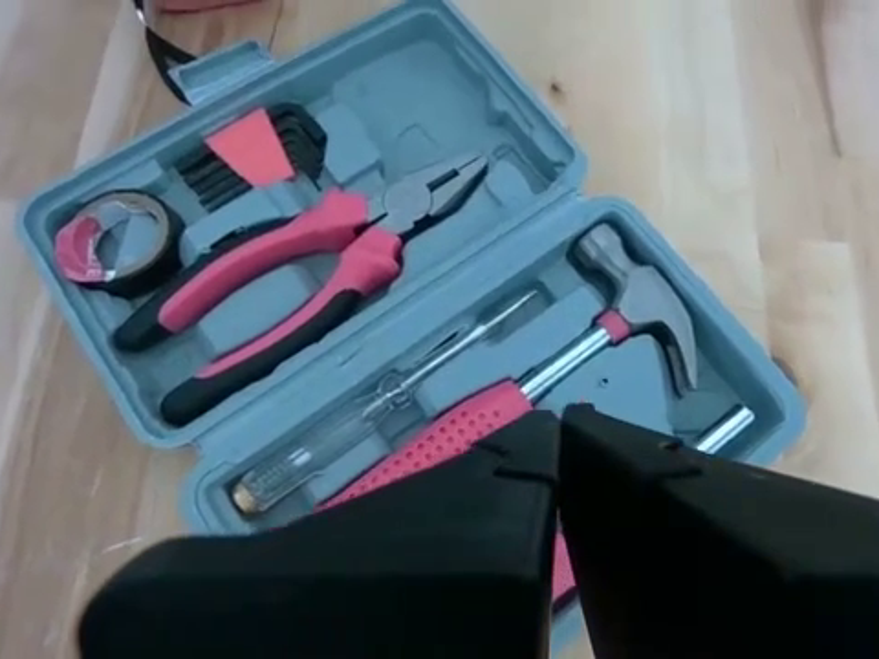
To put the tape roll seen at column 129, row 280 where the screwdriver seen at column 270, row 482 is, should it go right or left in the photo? right
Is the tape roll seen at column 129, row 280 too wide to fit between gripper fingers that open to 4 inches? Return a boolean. False
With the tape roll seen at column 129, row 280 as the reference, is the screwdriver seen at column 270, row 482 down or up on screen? down
